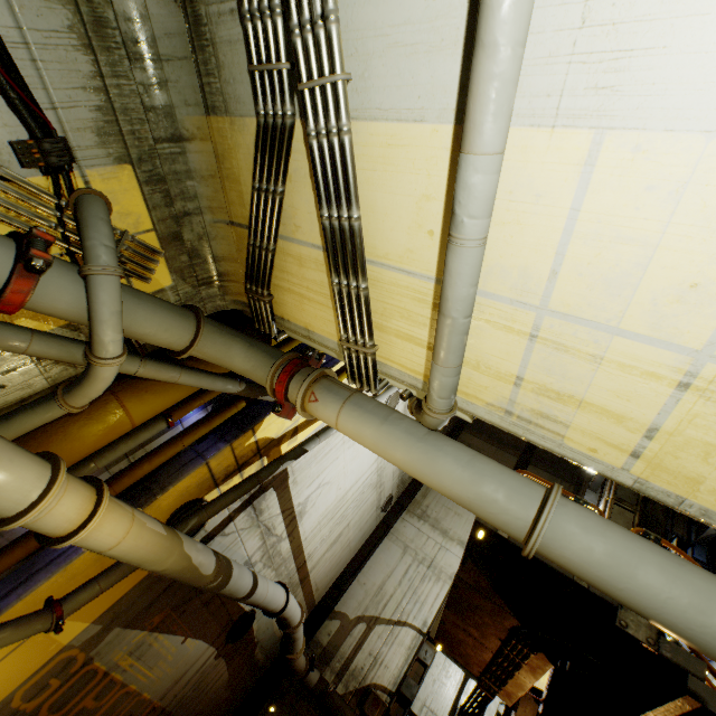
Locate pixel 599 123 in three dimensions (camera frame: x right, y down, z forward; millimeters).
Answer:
(1225, -1190, 1818)

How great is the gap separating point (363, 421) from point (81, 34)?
4.14 m

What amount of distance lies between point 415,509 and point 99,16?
53.0ft

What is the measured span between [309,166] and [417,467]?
9.30 feet

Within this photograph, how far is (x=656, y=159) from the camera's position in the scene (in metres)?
1.75

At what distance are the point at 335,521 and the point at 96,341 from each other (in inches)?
377

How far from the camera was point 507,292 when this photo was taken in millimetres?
2539

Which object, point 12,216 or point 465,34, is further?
point 12,216

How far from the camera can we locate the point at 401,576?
1323 centimetres

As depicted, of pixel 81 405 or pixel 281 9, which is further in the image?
pixel 81 405

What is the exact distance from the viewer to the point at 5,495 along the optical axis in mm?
2703

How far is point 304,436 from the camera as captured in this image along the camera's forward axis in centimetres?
794

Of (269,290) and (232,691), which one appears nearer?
(269,290)

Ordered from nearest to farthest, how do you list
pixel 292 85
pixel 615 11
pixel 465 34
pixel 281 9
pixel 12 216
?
pixel 615 11
pixel 465 34
pixel 281 9
pixel 292 85
pixel 12 216

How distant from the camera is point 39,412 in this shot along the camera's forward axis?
11.3ft

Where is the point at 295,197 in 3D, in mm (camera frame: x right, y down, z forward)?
(-585, -1513, 3373)

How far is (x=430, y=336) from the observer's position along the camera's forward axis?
3168 millimetres

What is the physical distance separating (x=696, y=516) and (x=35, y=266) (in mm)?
5008

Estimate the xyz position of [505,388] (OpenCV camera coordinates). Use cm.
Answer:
(121, 25, 294)

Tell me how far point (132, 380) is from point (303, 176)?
3140 mm

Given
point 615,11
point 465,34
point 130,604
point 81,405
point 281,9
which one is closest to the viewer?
point 615,11

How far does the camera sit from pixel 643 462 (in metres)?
2.52

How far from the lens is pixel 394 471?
1382 centimetres
